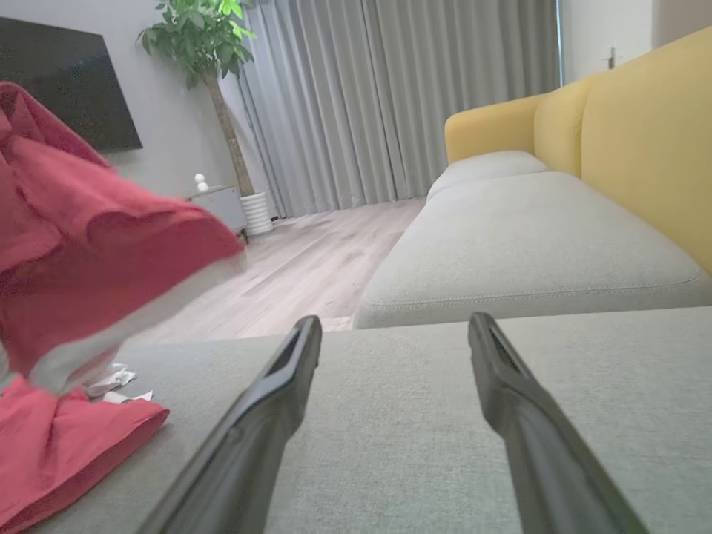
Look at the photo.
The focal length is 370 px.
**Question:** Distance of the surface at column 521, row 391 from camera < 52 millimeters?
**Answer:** no

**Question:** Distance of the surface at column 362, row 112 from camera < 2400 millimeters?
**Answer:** no

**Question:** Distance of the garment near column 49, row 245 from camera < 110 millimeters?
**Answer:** no

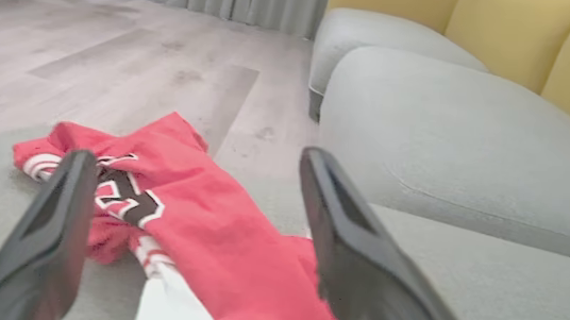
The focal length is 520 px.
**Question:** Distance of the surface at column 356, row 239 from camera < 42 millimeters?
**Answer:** no

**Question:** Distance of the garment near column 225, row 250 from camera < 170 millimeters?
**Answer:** no

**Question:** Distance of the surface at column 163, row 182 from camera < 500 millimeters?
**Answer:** yes

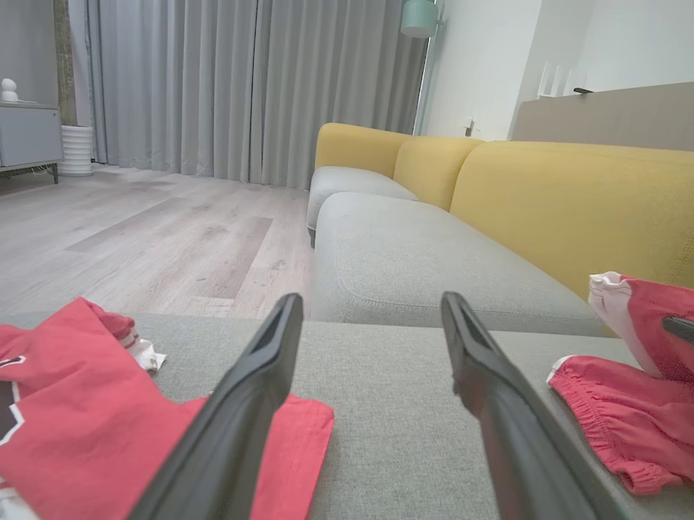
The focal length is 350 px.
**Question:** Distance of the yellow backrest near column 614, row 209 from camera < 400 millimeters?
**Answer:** no

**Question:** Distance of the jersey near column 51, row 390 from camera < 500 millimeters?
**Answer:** yes

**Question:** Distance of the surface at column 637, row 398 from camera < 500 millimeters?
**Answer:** yes

